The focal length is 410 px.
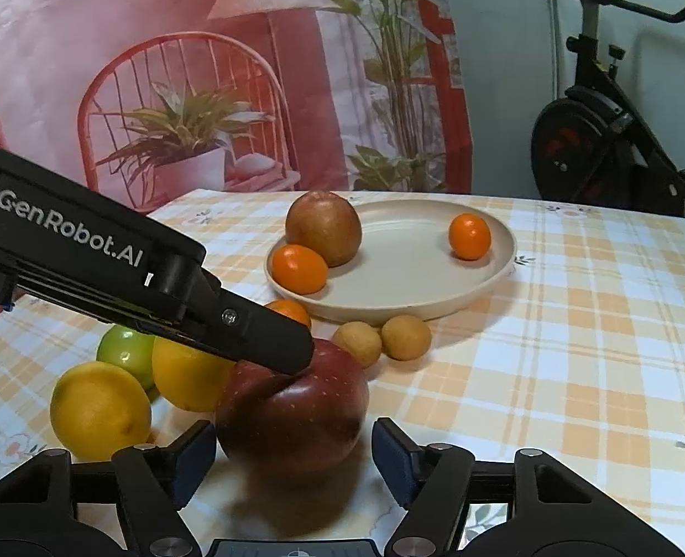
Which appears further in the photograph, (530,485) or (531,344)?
(531,344)

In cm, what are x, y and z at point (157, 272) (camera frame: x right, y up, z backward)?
(-4.0, 0.2, -8.4)

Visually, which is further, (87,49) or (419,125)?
(419,125)

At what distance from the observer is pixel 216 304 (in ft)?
0.369

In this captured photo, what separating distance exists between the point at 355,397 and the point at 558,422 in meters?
0.110

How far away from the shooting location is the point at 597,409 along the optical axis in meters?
0.176

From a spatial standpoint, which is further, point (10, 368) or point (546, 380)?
point (10, 368)

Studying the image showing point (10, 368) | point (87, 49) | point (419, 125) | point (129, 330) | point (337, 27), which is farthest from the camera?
point (419, 125)

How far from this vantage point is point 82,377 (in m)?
0.174

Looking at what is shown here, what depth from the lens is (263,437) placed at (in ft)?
0.436

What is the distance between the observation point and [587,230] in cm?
35.9

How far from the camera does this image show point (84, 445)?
6.34 inches

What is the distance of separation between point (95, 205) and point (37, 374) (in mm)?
309

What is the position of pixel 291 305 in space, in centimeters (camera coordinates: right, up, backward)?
(-3.1, -1.6, -25.2)

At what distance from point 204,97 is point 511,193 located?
1233mm

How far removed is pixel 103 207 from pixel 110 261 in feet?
0.037

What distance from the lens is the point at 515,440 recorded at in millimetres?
173

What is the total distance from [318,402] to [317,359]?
18 millimetres

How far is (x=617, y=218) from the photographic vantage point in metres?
0.380

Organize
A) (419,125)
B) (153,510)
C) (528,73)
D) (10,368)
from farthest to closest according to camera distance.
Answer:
(528,73) > (419,125) > (10,368) > (153,510)

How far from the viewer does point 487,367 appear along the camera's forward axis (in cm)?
21.9

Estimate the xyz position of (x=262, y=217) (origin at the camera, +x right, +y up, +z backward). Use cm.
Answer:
(-9.8, 7.7, -50.6)

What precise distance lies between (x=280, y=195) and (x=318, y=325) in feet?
1.164
